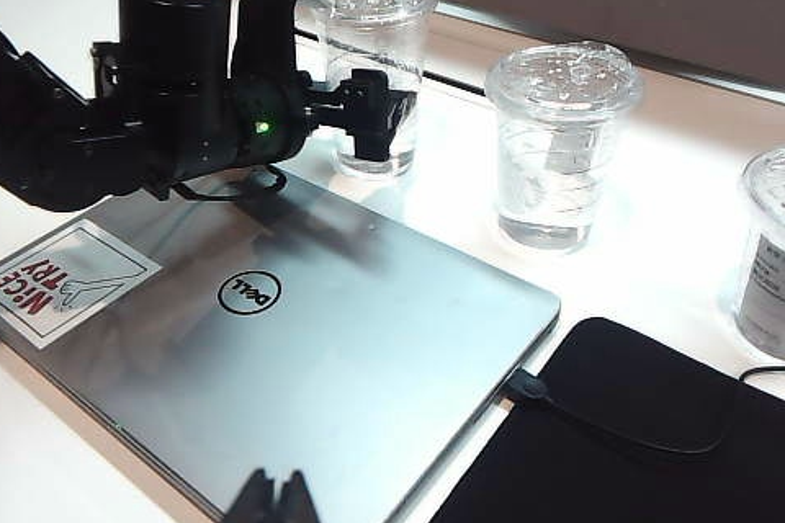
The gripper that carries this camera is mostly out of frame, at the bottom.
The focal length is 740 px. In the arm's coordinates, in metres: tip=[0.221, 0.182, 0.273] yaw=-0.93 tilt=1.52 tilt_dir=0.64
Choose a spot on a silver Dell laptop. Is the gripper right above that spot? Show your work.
Silver Dell laptop: pixel (285, 330)
Spot straight below the gripper: below the picture
Error right in the picture: about -0.040 m
Error up in the picture: about 0.269 m
Picture right, in the arm's axes = (cos(yaw), sin(yaw)) = (cos(-0.93), sin(-0.93)) = (0.598, -0.802)
Picture up, in the arm's axes = (-sin(yaw), cos(yaw)) = (0.802, 0.598)
Move = error right * picture right + error up * picture up = -0.040 * (0.598, -0.802) + 0.269 * (0.802, 0.598) = (0.192, 0.193) m
New position = tip + move = (0.221, 0.182) + (0.192, 0.193) = (0.413, 0.375) m
Distance to move = sqrt(0.192^2 + 0.193^2) = 0.272 m
Lined up (within 0.02 m)? 0.272 >= 0.02, so no
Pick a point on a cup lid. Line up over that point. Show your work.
Cup lid: pixel (583, 80)
Spot straight below the gripper: below the picture
Error right in the picture: about 0.144 m
Error up in the picture: about 0.377 m
Picture right, in the arm's axes = (cos(yaw), sin(yaw)) = (cos(-0.93), sin(-0.93)) = (0.598, -0.802)
Picture up, in the arm's axes = (-sin(yaw), cos(yaw)) = (0.802, 0.598)
Move = error right * picture right + error up * picture up = 0.144 * (0.598, -0.802) + 0.377 * (0.802, 0.598) = (0.388, 0.110) m
New position = tip + move = (0.221, 0.182) + (0.388, 0.110) = (0.609, 0.292) m
Distance to move = sqrt(0.388^2 + 0.110^2) = 0.403 m
Lined up already (within 0.02 m)? 0.403 >= 0.02, so no
